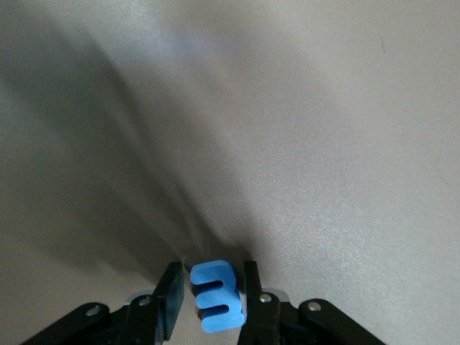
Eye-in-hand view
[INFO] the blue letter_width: 2.4 centimeters.
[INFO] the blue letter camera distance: 15.1 centimeters.
